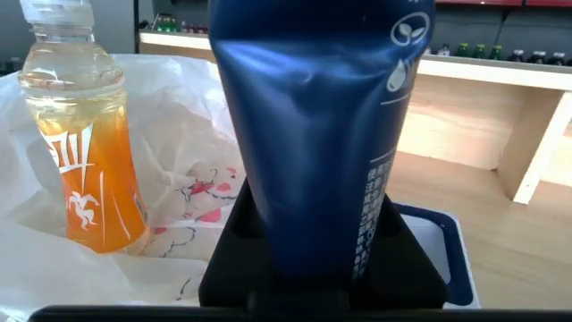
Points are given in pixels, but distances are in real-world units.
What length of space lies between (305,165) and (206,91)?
344mm

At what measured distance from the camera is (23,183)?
9.55 inches

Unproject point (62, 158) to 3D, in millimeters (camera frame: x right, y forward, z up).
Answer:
(-172, 224, 1)

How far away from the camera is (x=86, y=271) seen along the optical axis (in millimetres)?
208

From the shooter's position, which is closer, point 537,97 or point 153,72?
point 153,72

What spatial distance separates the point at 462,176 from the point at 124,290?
0.504m

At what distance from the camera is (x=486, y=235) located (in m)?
0.357

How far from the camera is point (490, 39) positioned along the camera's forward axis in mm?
1573

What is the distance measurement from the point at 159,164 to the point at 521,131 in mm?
533

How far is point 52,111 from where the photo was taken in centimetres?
20.9

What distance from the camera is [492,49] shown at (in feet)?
5.137

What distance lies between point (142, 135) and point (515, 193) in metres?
0.531

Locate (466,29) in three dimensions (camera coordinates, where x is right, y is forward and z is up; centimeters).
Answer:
(102.0, 163.8, 74.1)

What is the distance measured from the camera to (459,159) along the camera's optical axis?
20.76 inches

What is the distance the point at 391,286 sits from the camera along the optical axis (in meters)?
0.067

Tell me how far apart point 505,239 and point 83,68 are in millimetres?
467

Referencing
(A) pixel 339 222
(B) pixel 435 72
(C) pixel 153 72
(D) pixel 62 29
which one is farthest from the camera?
(B) pixel 435 72

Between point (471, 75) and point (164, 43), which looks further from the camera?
point (164, 43)

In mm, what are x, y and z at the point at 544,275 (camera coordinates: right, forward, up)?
(270, 303, -120)

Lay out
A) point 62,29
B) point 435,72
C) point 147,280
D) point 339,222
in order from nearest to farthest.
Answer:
point 339,222
point 62,29
point 147,280
point 435,72

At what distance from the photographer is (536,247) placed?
34.3cm

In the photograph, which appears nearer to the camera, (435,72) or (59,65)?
(59,65)

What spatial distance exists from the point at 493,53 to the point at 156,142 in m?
1.815
